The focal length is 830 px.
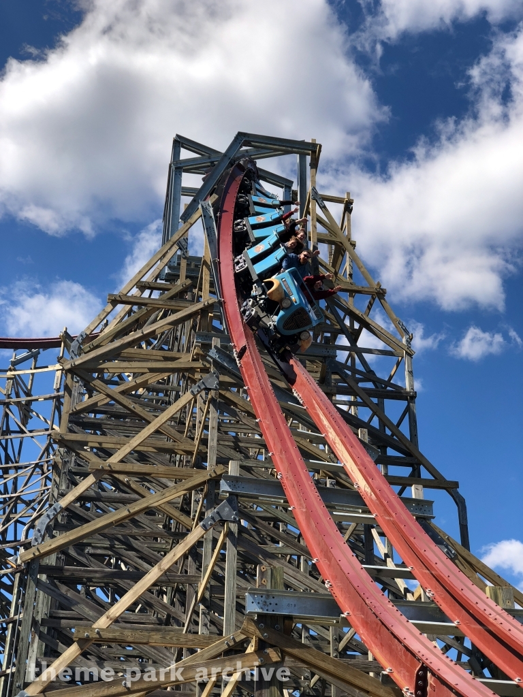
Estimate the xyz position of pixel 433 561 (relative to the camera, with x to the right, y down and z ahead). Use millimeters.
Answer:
(1558, 1935, 7504)

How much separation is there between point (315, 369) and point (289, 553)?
11.3 ft

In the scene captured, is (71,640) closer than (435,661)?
No

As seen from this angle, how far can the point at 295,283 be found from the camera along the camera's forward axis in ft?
37.4

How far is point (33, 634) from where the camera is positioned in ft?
31.9

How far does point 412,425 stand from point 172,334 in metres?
5.89

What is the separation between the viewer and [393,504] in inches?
326

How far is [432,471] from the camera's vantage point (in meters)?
11.9

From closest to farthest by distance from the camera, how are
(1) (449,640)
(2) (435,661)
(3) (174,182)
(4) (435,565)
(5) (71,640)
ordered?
(2) (435,661) < (4) (435,565) < (1) (449,640) < (5) (71,640) < (3) (174,182)

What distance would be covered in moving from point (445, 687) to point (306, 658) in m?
1.11

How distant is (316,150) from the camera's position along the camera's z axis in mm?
14867

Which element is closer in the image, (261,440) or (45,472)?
(261,440)

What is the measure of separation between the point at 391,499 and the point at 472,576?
2.06 m

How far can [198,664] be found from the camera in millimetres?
6844

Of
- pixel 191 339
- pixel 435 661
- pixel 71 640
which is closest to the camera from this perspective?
pixel 435 661

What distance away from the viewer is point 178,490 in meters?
9.68

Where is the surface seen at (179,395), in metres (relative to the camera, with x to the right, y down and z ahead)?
(-1.50, 0.85, 15.13)

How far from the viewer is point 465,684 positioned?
555cm

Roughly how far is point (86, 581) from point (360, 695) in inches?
248

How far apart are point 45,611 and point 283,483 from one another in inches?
210

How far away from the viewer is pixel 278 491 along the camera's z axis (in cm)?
903

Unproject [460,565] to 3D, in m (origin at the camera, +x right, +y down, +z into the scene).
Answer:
(2.34, 2.56, 9.73)

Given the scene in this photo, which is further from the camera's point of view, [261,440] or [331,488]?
[261,440]
